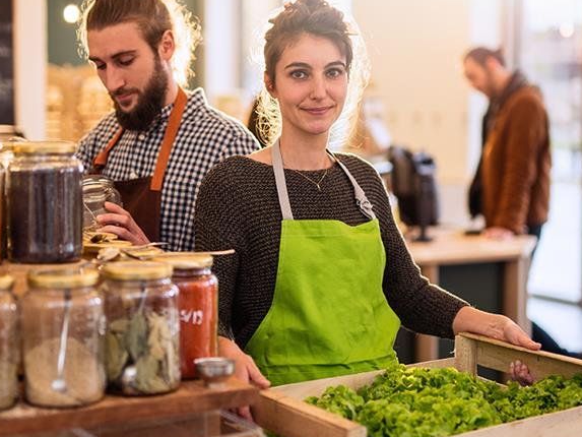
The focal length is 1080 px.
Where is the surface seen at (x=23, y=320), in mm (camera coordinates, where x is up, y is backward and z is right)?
(-142, -1487, -371)

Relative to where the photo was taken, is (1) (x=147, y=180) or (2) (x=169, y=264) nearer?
(2) (x=169, y=264)

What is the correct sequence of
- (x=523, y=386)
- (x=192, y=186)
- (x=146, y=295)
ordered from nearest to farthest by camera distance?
(x=146, y=295) < (x=523, y=386) < (x=192, y=186)

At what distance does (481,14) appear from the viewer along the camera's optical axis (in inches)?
356

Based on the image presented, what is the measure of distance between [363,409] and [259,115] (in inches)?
42.2

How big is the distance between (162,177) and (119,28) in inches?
16.4

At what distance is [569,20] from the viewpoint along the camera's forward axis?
8678mm

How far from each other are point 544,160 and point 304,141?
14.1 feet

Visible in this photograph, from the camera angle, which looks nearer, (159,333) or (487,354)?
(159,333)

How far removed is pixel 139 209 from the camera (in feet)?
9.57

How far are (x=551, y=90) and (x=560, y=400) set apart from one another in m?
7.03

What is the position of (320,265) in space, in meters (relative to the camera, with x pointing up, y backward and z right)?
(-0.10, -2.38, 0.06)

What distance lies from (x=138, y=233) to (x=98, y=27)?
2.16 ft

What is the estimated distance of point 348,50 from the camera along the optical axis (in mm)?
2471

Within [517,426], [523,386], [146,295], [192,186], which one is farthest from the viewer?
[192,186]

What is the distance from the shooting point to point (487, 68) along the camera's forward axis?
676cm

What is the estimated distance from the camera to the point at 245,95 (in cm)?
925

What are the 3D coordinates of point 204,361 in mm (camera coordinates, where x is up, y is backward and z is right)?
(-215, -1622, -130)

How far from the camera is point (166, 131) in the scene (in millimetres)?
2989

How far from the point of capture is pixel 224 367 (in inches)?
63.7

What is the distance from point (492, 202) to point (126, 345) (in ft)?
17.1

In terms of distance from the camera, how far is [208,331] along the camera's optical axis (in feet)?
5.61

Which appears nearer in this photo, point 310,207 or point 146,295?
point 146,295
